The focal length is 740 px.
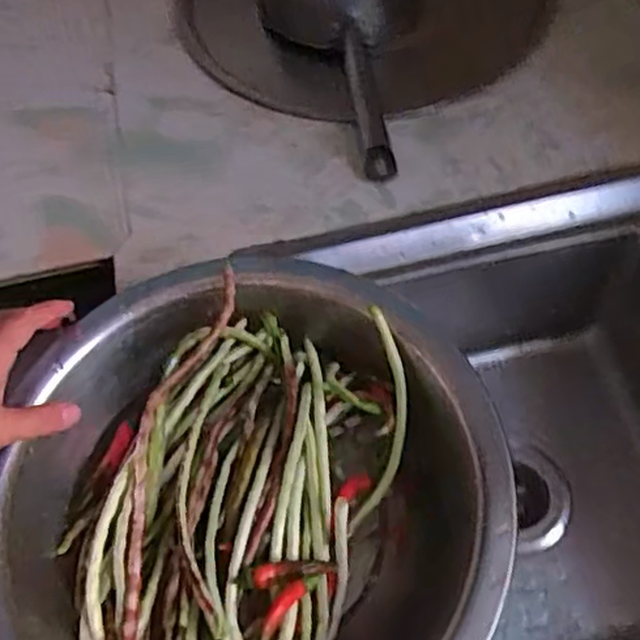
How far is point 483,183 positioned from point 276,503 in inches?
13.87

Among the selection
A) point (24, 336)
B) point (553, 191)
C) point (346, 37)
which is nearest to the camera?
point (24, 336)

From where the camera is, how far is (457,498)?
0.498m

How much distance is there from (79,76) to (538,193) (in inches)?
18.66

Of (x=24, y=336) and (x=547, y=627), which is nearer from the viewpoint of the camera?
(x=24, y=336)

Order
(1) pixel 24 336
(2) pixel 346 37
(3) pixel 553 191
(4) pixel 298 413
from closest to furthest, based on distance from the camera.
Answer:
1. (1) pixel 24 336
2. (4) pixel 298 413
3. (3) pixel 553 191
4. (2) pixel 346 37

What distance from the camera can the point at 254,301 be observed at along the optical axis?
1.835ft

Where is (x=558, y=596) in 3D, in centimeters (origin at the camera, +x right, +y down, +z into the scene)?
(21.8, 25.0, 68.4)

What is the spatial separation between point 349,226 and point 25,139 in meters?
0.337

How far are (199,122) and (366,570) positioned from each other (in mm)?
445

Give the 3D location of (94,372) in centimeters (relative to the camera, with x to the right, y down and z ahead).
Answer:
(-15.6, 3.5, 51.8)

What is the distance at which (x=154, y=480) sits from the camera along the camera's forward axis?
1.692 feet

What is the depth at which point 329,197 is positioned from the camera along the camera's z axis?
673 millimetres

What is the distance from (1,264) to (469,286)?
16.39 inches

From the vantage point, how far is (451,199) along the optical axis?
661 mm

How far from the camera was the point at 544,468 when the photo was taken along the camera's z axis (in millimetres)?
744

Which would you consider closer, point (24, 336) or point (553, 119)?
point (24, 336)

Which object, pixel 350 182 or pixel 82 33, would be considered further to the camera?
pixel 82 33

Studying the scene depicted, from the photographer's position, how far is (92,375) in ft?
1.698

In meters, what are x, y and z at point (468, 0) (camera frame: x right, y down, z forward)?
(0.146, -0.314, 0.713)

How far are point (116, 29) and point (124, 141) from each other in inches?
5.91

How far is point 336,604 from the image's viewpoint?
483 mm

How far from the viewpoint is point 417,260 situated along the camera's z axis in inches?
25.68
